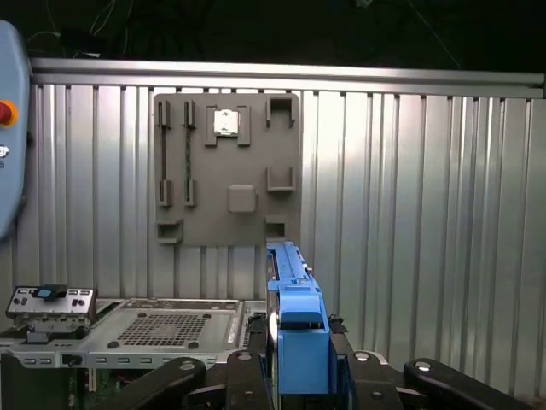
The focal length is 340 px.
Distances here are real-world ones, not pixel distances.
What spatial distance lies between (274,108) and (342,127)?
0.338 feet

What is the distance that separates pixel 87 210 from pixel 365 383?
490mm

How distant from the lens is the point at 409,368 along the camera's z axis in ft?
0.35

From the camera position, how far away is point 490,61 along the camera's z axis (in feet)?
4.20

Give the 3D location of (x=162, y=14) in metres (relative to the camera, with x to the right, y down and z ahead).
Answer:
(-0.408, -0.720, 1.236)

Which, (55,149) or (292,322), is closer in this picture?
(292,322)

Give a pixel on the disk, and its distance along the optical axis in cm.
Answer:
(294, 316), 13.8 cm

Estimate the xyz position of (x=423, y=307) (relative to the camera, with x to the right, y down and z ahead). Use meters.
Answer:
(0.226, 0.147, 0.503)

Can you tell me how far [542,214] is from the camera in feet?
1.65

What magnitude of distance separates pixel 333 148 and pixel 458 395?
42.1cm

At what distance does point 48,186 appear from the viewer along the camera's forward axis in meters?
0.48

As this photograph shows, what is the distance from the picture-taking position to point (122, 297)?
494 millimetres

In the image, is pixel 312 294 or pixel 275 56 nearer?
pixel 312 294

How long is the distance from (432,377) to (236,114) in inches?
16.46

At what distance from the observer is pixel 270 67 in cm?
48.3

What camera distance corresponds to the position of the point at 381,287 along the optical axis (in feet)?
1.64

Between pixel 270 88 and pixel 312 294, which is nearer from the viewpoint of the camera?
pixel 312 294

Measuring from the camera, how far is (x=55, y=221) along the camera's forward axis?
48.5 centimetres
